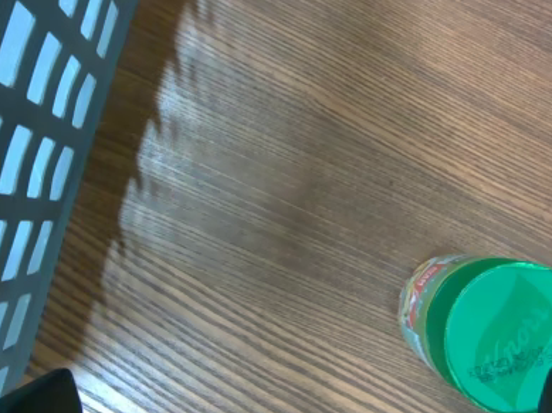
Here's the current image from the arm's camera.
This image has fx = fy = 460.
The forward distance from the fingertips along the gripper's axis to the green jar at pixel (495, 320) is 3.4 in.
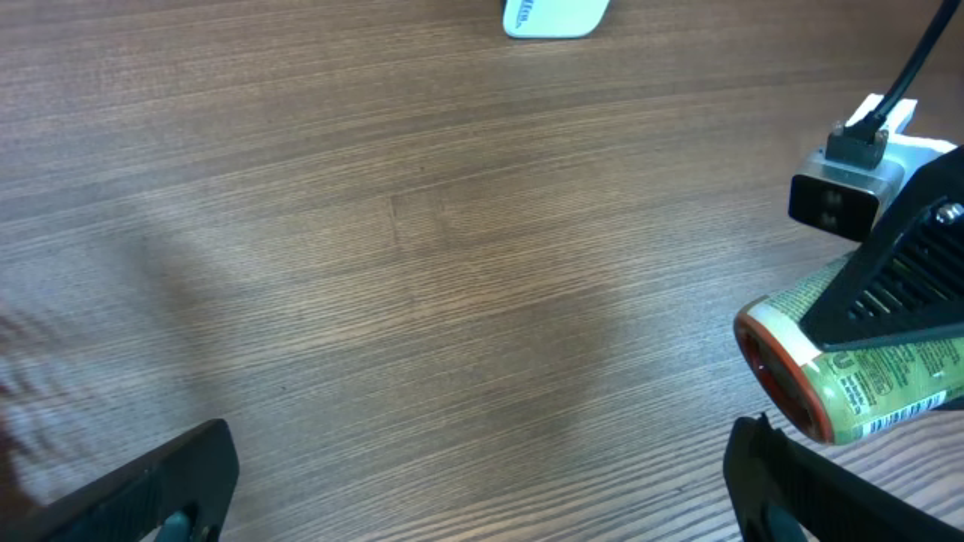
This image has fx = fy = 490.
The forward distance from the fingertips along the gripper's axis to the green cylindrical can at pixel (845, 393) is 2.8 in.
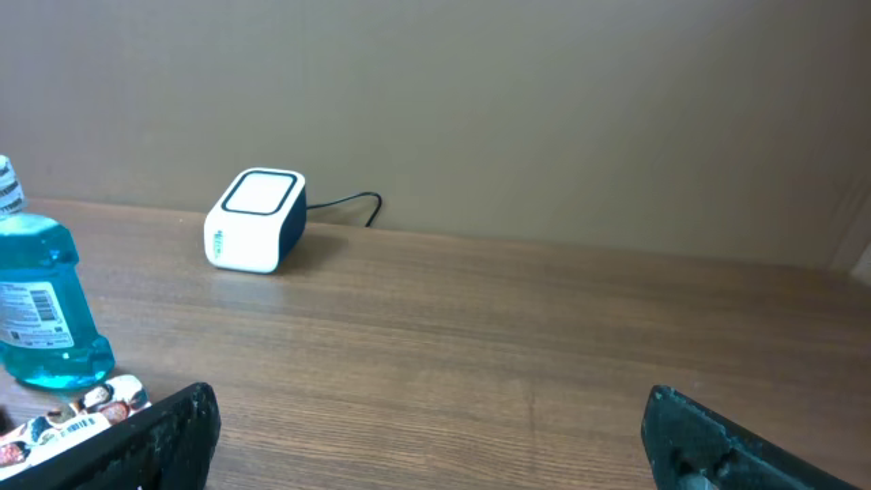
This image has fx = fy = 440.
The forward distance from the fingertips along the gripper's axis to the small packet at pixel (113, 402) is 5.9 in.
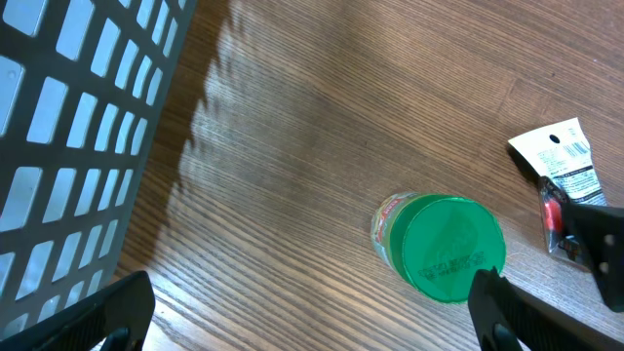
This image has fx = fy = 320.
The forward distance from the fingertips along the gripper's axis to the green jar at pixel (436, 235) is 3.4 in.
